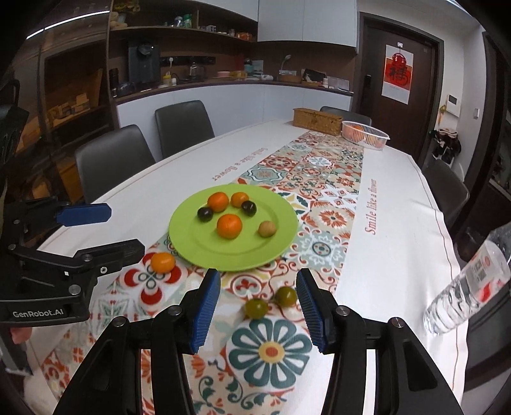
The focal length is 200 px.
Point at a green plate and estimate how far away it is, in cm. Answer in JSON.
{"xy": [197, 242], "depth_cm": 30.2}
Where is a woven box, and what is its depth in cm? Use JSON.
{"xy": [320, 121], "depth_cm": 88.8}
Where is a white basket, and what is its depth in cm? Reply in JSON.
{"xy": [369, 137], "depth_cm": 74.8}
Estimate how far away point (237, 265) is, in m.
0.259
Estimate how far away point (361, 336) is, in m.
0.058
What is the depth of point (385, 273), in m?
0.269
